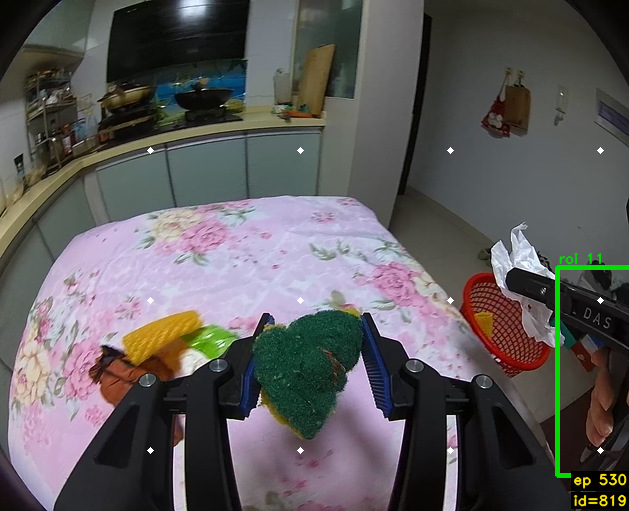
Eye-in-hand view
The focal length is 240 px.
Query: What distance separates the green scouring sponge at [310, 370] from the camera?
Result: about 79 millimeters
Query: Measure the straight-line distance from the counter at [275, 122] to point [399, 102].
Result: about 558 millimeters
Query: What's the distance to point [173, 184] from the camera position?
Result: about 911 millimeters
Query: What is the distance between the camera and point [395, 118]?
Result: about 885 millimeters
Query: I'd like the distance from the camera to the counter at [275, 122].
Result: about 952 millimeters
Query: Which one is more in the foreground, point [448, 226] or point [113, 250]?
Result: point [113, 250]
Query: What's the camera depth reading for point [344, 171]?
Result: about 1019 millimeters
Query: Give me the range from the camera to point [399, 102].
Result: about 841 millimeters
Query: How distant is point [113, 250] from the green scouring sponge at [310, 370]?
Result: about 402 millimeters
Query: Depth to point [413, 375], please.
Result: about 69 millimeters
